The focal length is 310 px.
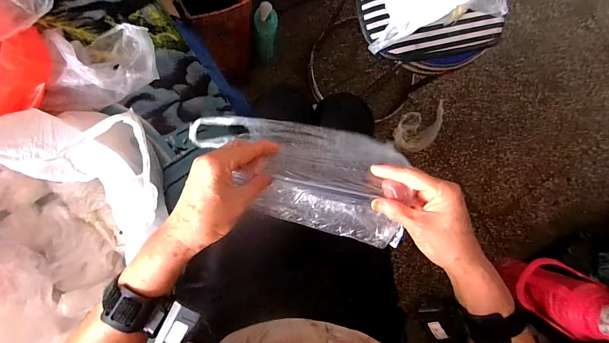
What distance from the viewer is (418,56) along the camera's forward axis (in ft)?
2.034

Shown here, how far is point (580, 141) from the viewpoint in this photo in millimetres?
1194

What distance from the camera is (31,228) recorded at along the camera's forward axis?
1.569ft

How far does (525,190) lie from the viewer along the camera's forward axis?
115.3 centimetres

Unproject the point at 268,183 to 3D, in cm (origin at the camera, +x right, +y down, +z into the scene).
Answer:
(-4.2, 1.4, 36.5)

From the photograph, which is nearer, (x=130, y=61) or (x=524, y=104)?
(x=130, y=61)

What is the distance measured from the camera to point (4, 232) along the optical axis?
1.470 feet

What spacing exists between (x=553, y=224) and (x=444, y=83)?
638mm

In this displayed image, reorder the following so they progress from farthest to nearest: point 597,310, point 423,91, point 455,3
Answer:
1. point 423,91
2. point 597,310
3. point 455,3

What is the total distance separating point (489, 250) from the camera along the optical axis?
1.147 metres

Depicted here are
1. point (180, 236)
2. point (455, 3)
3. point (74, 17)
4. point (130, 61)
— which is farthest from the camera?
point (455, 3)

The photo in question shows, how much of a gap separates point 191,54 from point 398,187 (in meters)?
0.446

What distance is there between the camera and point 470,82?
1117 mm

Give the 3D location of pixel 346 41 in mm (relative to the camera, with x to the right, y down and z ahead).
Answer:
(140, -436, 1044)

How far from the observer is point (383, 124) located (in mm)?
1075

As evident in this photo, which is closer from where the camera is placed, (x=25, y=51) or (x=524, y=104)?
(x=25, y=51)

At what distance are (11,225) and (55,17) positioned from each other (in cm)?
33.3

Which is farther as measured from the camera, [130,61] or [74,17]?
[74,17]

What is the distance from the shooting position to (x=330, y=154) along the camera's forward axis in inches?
15.52

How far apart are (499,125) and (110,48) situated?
1.230 metres

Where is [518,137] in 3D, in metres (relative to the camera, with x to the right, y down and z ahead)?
(0.803, -0.128, 1.169)

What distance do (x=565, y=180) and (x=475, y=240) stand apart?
1158mm

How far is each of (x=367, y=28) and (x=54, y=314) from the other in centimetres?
67.4
